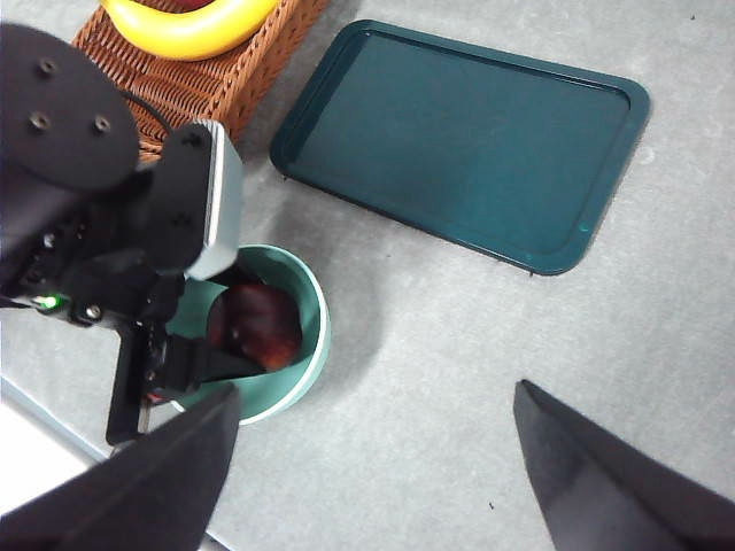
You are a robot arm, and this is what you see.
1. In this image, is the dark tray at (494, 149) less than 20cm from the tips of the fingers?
No
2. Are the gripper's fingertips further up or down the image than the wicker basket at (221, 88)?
Down
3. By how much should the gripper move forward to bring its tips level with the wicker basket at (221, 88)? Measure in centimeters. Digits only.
32.0
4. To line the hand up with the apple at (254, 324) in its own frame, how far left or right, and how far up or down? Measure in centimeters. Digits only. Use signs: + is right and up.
[-7.7, -7.4]
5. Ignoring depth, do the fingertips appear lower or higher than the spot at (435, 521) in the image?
Higher
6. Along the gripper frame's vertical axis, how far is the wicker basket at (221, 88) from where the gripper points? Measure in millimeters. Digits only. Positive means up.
60
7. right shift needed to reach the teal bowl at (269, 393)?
No
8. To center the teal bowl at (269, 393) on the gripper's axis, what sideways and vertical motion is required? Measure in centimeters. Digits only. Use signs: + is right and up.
[-7.3, -13.0]
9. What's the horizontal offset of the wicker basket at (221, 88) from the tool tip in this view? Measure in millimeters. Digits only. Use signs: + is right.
-119
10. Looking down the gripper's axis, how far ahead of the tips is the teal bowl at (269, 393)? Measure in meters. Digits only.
0.193
